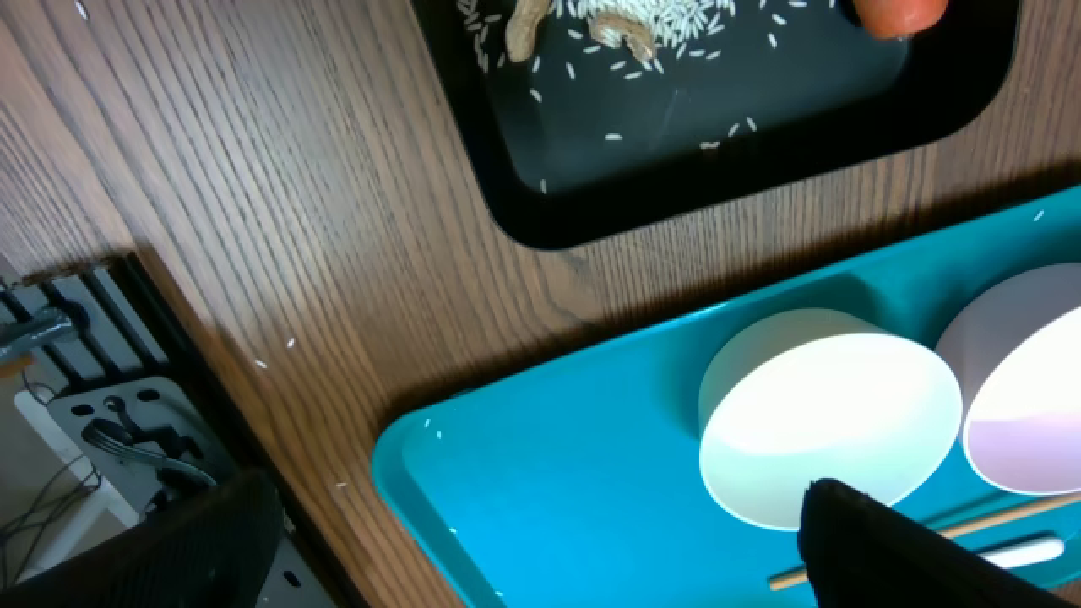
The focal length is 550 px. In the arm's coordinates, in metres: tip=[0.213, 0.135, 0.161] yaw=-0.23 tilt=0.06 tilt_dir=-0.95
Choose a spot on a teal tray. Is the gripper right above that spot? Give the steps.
Teal tray: pixel (537, 482)
Where the gripper would land: (525, 217)
Error right in the picture ≈ 0.007 m
Error up in the picture ≈ -0.175 m
Picture right, in the arm's axes = (cos(yaw), sin(yaw)) = (cos(-0.23), sin(-0.23)) = (0.974, -0.228)
Picture up, in the arm's axes = (-sin(yaw), cos(yaw)) = (0.228, 0.974)
Move = error right * picture right + error up * picture up = 0.007 * (0.974, -0.228) + (-0.175) * (0.228, 0.974) = (-0.033, -0.172) m
Goal = tip + move = (0.213, 0.135) + (-0.033, -0.172) = (0.180, -0.037) m
Length of the move = sqrt((-0.033)^2 + (-0.172)^2) = 0.175 m
Lined up (within 0.02 m)? 0.175 >= 0.02, so no
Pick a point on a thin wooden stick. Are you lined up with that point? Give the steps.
Thin wooden stick: pixel (1022, 512)
Where the gripper would land: (525, 217)
Error right in the picture ≈ 0.319 m
Error up in the picture ≈ -0.205 m
Picture right, in the arm's axes = (cos(yaw), sin(yaw)) = (cos(-0.23), sin(-0.23)) = (0.974, -0.228)
Picture up, in the arm's axes = (-sin(yaw), cos(yaw)) = (0.228, 0.974)
Move = error right * picture right + error up * picture up = 0.319 * (0.974, -0.228) + (-0.205) * (0.228, 0.974) = (0.264, -0.272) m
Goal = tip + move = (0.213, 0.135) + (0.264, -0.272) = (0.477, -0.137) m
Length of the move = sqrt(0.264^2 + (-0.272)^2) = 0.379 m
Lined up (within 0.02 m)? 0.379 >= 0.02, so no
